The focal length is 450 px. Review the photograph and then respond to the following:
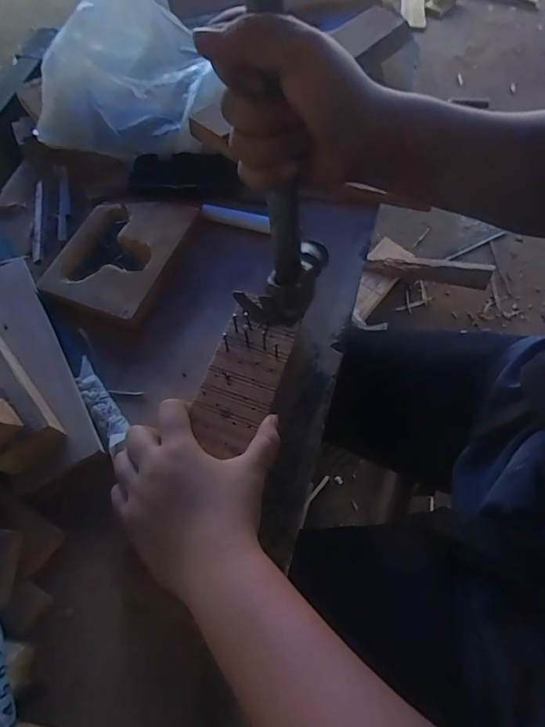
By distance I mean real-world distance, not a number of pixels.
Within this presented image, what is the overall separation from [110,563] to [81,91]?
0.488 metres

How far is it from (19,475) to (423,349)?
40.3 cm

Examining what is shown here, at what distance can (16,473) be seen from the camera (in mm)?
347

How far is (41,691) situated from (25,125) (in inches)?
22.17

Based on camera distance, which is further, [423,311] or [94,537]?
[423,311]

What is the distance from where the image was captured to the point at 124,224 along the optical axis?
45.3 centimetres

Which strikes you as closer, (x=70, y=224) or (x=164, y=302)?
(x=164, y=302)

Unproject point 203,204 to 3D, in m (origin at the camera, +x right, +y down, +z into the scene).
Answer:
(-0.071, -0.165, 0.463)

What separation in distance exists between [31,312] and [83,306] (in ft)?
0.171

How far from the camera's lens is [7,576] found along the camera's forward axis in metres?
0.301

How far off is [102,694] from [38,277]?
0.357m

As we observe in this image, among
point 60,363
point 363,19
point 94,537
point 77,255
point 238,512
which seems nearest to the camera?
point 238,512

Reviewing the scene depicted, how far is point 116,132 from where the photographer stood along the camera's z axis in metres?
0.494

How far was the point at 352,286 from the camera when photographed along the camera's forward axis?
0.437m

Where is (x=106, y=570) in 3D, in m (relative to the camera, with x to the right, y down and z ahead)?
(-0.120, 0.149, 0.321)

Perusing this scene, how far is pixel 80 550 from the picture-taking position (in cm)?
32.8

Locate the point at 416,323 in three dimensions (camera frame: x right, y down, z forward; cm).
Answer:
(39.5, -11.0, 121.9)

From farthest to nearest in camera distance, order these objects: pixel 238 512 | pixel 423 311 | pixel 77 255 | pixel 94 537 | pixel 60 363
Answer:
1. pixel 423 311
2. pixel 77 255
3. pixel 60 363
4. pixel 94 537
5. pixel 238 512

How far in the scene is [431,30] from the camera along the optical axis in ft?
6.239

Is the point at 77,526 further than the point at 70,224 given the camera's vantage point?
No

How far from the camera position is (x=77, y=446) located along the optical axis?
14.07 inches

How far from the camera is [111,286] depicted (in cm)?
42.0

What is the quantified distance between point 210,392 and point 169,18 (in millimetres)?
457
